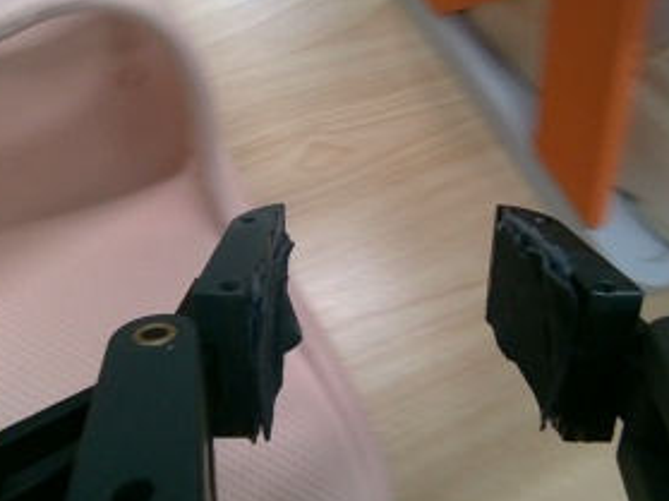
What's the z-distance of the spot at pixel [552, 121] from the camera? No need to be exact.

18 centimeters

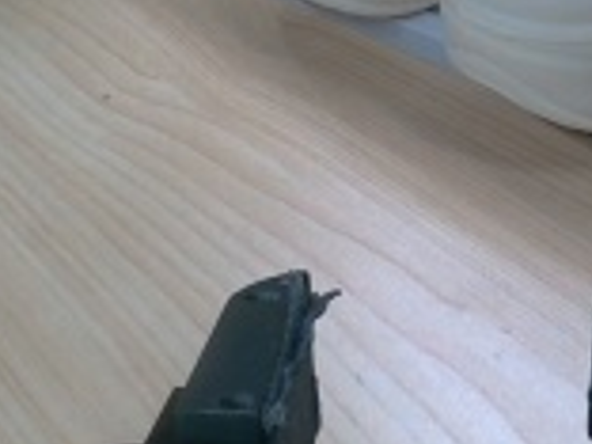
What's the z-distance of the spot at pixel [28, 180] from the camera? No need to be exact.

31 centimeters

